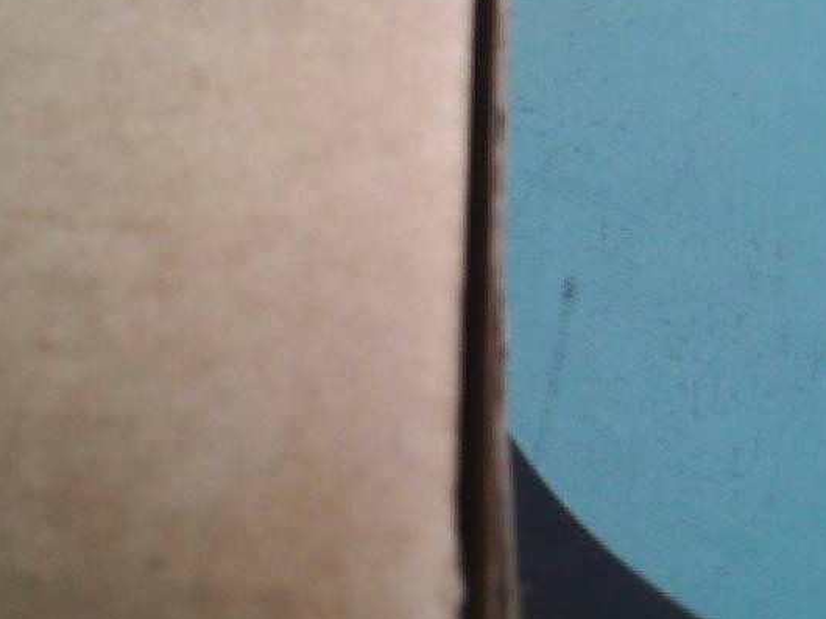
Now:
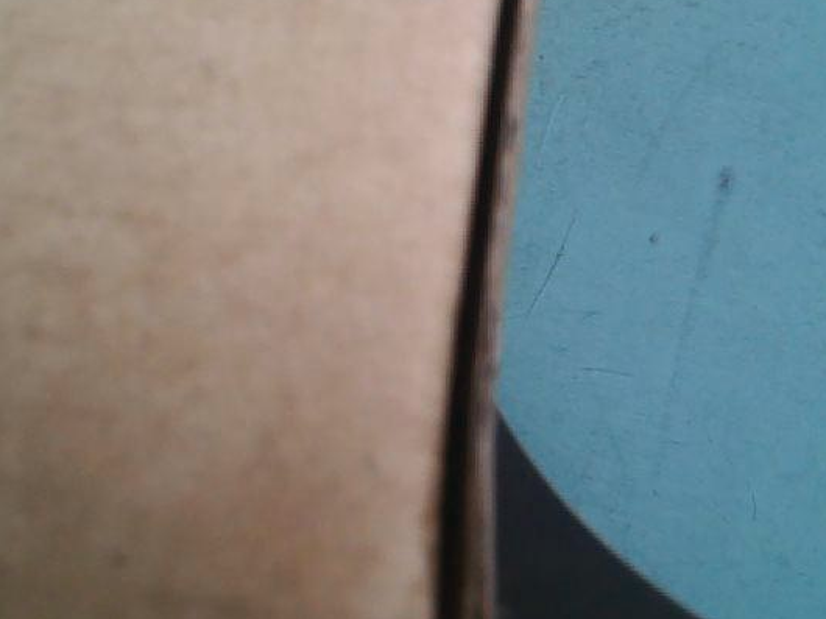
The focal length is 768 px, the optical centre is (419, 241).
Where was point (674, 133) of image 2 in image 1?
[516, 241]
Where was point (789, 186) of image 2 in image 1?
[633, 294]
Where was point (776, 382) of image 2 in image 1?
[635, 508]
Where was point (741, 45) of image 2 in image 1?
[577, 151]
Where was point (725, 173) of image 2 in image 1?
[569, 282]
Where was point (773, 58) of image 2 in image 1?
[609, 164]
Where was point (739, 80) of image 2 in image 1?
[577, 186]
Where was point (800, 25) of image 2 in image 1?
[632, 132]
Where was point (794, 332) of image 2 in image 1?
[648, 451]
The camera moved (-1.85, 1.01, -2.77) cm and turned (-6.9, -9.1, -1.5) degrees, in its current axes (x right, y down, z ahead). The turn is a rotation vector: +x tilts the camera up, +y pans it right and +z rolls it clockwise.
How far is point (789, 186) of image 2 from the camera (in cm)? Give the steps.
Same point in image 1: (633, 294)
Lens distortion: small
Corrected for the turn = (633, 294) rotated by (6.9, 9.1, 1.5) degrees = (771, 209)
Parallax in y = 209 - 186 = 23 px
Pixels from centre = 209 - 241 = -32 px
Depth = (focal length * move down - pixels from centre * move ahead) / parallax = (768 * 1.01 - (-32) * (-2.77)) / 23 = (775.68 - 88.64) / 23 = 687.04 / 23 = 29.9 cm
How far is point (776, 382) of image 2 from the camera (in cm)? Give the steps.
Same point in image 1: (635, 508)
Lens distortion: small
Corrected for the turn = (635, 508) rotated by (6.9, 9.1, 1.5) degrees = (757, 427)
Parallax in y = 427 - 382 = 45 px
Pixels from centre = 427 - 241 = 186 px
Depth = (focal length * move down - pixels from centre * move ahead) / parallax = (768 * 1.01 - 186 * (-2.77)) / 45 = (775.68 - (-515.22)) / 45 = 1290.9 / 45 = 28.7 cm
